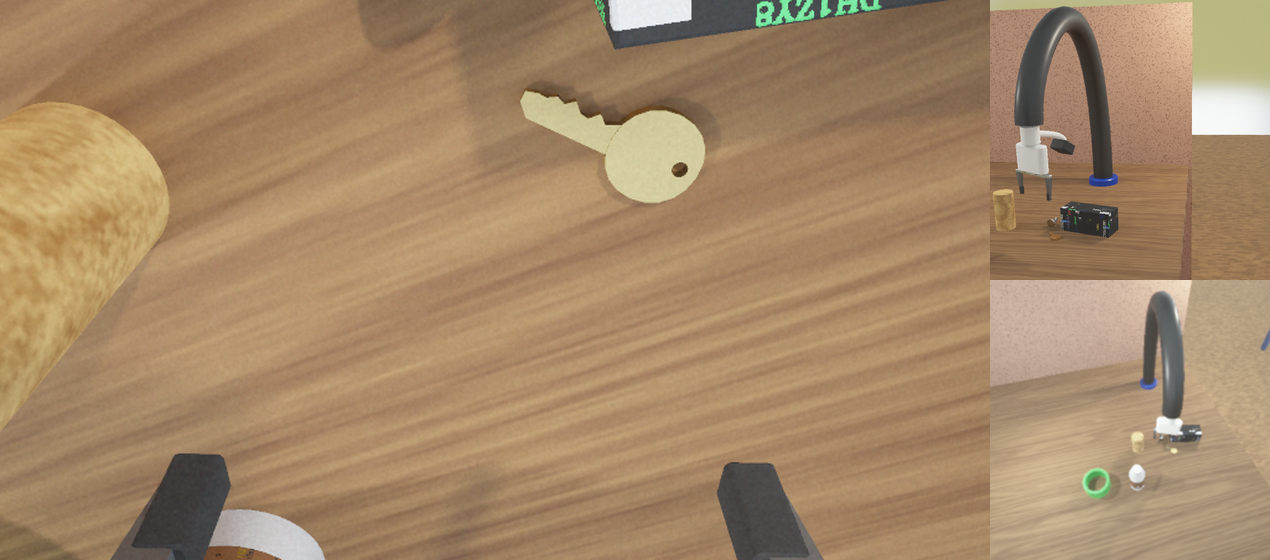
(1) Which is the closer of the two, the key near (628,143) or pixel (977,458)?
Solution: key near (628,143)
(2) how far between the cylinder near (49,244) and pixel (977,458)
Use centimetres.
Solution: 26.4
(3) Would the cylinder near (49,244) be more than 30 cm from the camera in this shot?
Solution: no
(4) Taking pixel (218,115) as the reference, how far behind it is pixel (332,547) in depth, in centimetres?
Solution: 8.4
